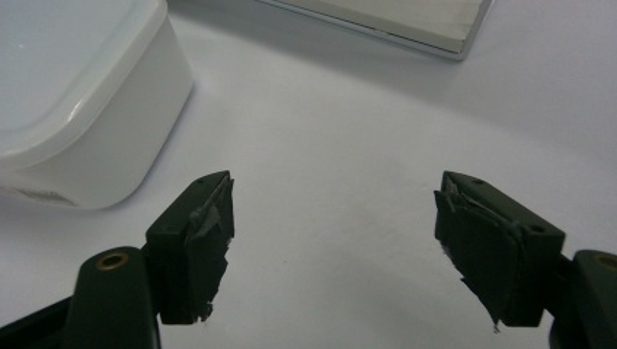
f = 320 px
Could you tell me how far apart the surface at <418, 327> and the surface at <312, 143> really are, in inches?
4.4 inches
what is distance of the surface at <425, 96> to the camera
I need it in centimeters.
Around 20.0 centimeters.
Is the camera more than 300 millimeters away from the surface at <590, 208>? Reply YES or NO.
NO.
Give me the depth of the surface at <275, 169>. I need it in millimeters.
That's 184 millimeters.
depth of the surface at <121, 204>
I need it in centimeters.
About 18.1 centimeters.
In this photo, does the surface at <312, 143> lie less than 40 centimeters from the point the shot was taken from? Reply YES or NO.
YES.
